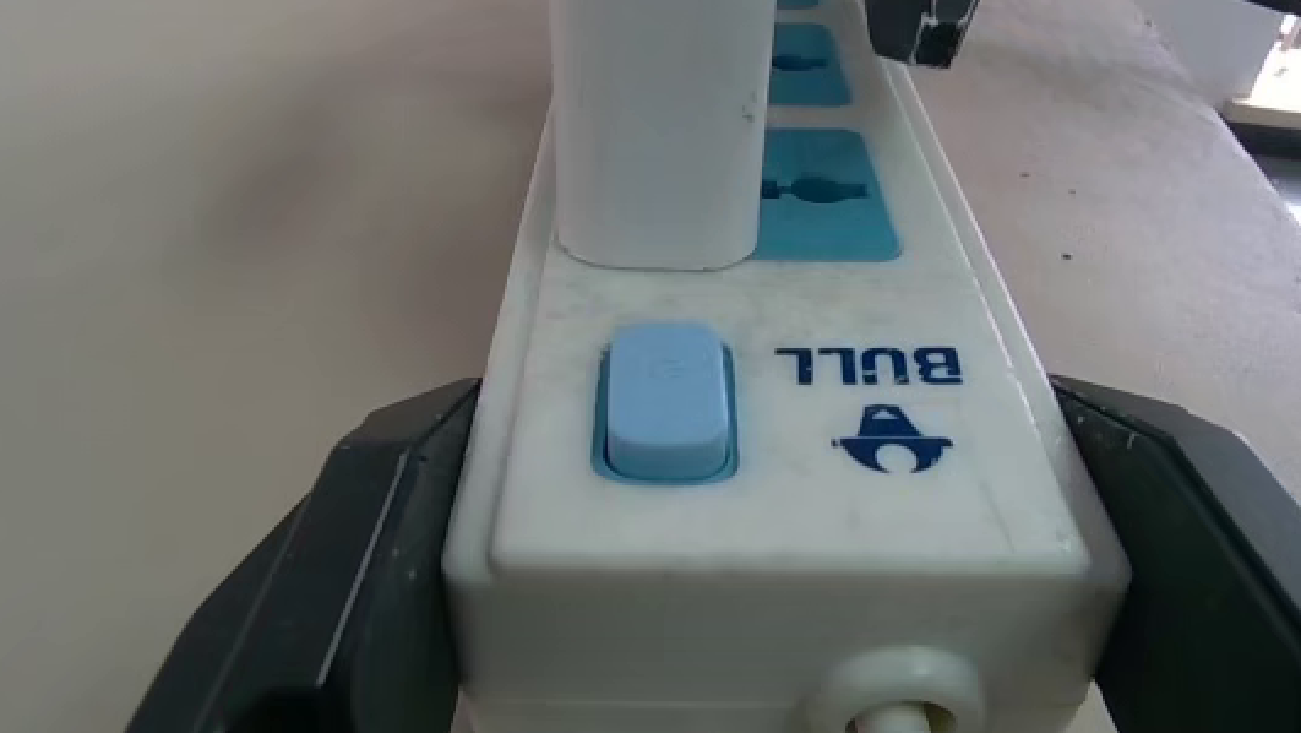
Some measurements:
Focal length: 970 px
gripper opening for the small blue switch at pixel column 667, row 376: 1 cm
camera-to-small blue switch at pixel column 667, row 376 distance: 9 cm
